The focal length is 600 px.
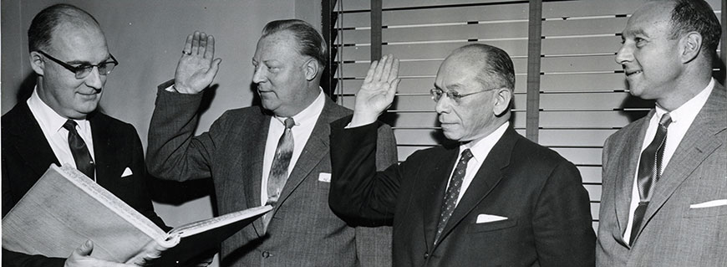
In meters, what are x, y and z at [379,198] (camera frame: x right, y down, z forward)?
(0.07, 0.28, 2.59)

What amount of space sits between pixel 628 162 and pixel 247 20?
7.20ft

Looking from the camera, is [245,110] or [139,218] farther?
[245,110]

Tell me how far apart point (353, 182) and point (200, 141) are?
90 cm

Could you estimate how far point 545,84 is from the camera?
10.6ft

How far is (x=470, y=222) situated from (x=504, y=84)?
1.83ft

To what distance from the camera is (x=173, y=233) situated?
182cm

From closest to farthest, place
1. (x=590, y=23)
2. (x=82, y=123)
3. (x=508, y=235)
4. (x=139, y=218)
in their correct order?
(x=139, y=218) < (x=508, y=235) < (x=82, y=123) < (x=590, y=23)

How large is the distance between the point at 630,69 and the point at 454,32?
120cm

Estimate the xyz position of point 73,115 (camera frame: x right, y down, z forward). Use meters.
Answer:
(-1.20, -0.07, 2.51)

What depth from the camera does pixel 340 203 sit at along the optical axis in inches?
99.2

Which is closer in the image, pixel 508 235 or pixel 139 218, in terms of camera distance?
pixel 139 218

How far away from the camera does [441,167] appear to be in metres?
2.49

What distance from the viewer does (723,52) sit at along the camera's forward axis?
9.56ft

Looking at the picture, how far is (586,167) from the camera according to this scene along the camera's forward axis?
10.5 ft

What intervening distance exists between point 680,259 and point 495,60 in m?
0.96

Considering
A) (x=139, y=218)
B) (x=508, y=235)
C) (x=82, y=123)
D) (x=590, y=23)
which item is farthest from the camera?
(x=590, y=23)

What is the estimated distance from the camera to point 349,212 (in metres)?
2.54

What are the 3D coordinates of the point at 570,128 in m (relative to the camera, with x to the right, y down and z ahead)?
(1.09, -0.03, 3.20)

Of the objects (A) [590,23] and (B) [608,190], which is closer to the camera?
(B) [608,190]

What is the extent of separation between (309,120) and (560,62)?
1378 millimetres

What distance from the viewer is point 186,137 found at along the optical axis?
2850mm

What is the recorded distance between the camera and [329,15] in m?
3.47
